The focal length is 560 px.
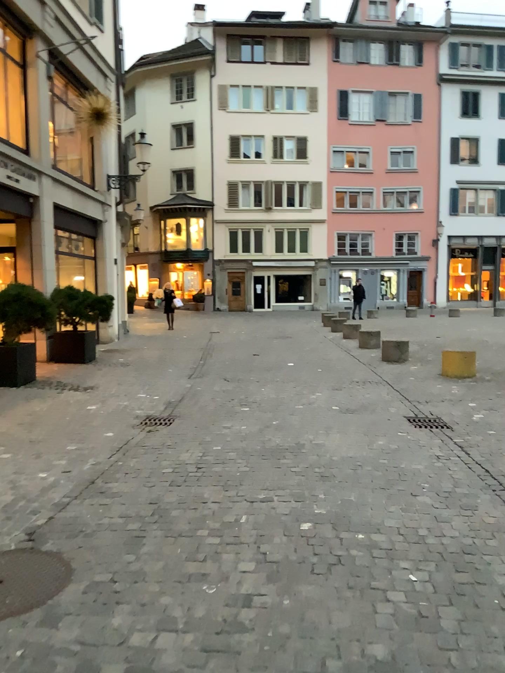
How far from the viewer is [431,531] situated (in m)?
3.26

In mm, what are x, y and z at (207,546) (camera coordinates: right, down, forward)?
(-240, 1196, 3086)

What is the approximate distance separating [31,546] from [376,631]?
1.98m

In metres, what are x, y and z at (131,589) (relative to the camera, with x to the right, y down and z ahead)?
(-0.57, 1.23, 2.66)

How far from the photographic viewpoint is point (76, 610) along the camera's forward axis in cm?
251

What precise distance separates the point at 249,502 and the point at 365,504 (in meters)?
0.76

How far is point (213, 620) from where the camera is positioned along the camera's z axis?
7.77 feet

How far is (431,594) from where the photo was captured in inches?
100

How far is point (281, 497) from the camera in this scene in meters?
3.83

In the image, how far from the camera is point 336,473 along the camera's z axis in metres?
4.32

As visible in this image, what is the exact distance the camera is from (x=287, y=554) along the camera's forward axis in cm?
296

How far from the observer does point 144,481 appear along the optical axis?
4.25 meters

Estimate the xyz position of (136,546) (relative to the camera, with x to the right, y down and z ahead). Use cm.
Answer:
(-64, 121, 312)

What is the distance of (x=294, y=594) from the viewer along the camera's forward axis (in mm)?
2562
